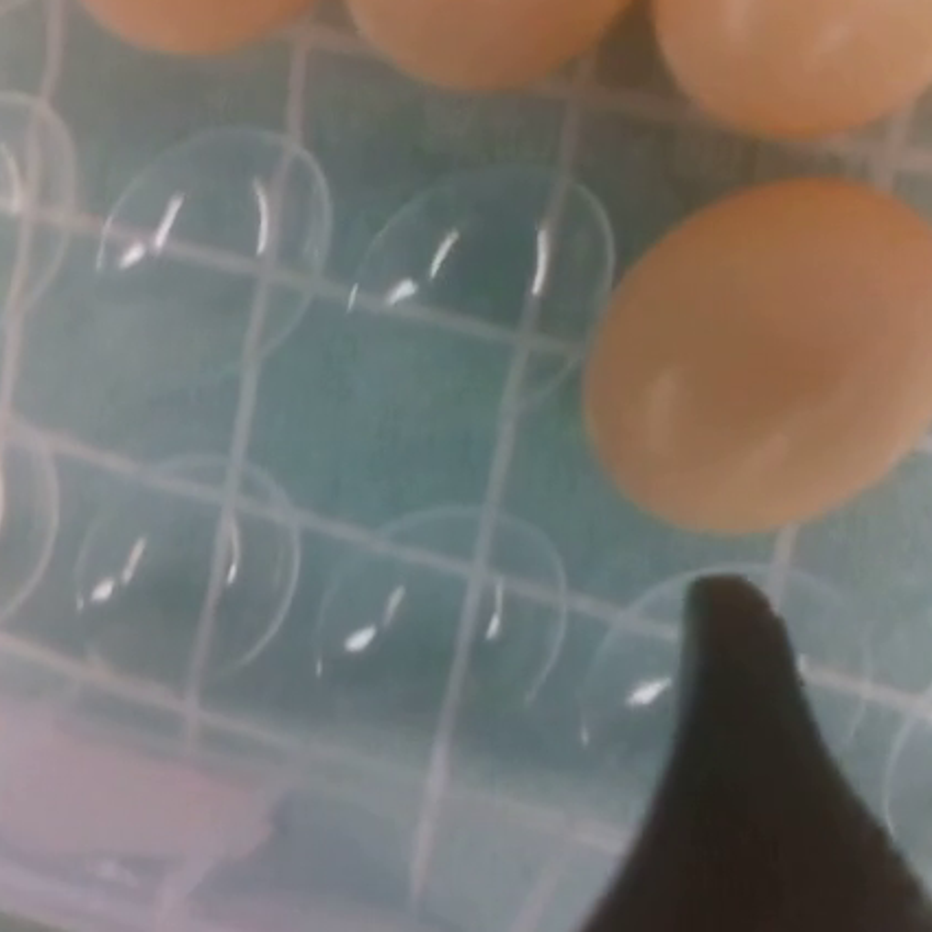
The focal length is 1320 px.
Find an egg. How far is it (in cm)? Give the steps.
Location: (773, 362)
Edge pixels: (632, 498), (915, 214)
Apparent size = √((915 - 632)² + (498 - 214)²) = 401 px
Real size ≈ 5.5 cm
Distance = focal length · real size / apparent size = 1320 · 5.5 / 401 = 18.1 cm
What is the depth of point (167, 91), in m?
0.234
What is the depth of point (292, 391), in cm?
23.8
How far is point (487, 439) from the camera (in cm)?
22.7
